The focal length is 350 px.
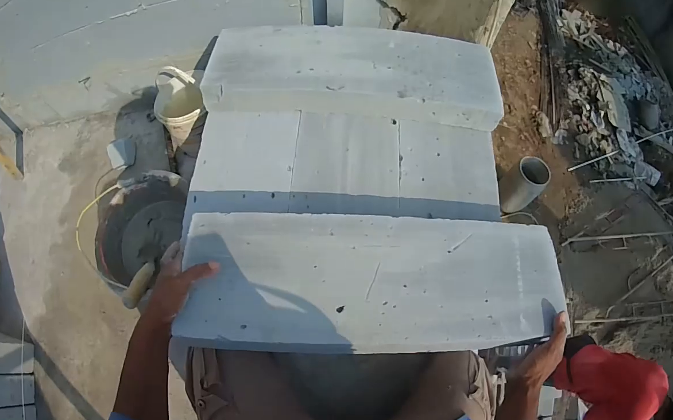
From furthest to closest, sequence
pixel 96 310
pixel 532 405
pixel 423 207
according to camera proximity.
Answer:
pixel 96 310 → pixel 423 207 → pixel 532 405

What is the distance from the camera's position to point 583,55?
4.732 metres

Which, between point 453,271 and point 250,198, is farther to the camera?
point 250,198

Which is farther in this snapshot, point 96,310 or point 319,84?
point 96,310

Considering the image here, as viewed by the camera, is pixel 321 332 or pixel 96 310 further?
pixel 96 310

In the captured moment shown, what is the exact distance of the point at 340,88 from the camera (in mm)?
629

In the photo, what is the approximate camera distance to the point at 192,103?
0.898 meters

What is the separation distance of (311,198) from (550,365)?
0.490 metres

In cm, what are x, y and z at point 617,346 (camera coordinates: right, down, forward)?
(346.7, 152.3, 304.5)

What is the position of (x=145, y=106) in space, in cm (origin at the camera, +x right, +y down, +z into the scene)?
(-62.4, -36.2, 100.7)

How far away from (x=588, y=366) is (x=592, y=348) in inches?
3.72

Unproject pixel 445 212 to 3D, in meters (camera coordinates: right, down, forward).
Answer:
(0.199, 0.002, 0.626)

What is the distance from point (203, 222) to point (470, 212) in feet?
1.538

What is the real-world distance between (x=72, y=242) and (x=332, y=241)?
0.866m

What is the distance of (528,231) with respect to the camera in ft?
1.730

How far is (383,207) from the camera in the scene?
0.620 meters

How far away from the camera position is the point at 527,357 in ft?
1.434

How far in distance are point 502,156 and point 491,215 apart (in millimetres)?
4370

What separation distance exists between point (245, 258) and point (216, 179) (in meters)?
0.224

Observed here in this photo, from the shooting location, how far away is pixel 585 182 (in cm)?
415.3

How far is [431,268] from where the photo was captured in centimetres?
49.2

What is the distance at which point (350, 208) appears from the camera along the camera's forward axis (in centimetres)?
61.9

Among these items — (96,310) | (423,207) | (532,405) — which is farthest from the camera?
(96,310)
